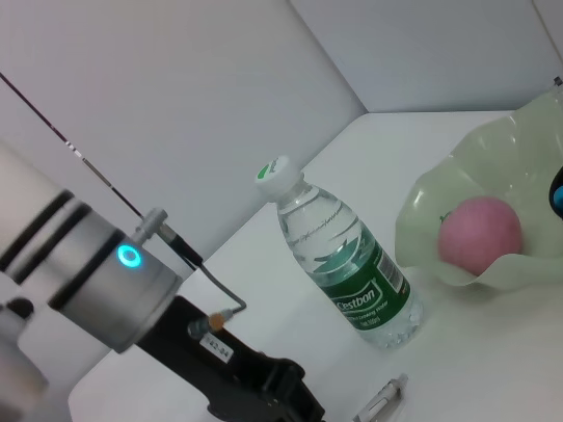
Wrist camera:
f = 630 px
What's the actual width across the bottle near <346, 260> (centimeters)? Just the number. 5.9
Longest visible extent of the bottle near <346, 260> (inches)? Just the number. 7.1
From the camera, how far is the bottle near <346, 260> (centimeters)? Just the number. 47.0
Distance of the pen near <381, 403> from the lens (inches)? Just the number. 18.1
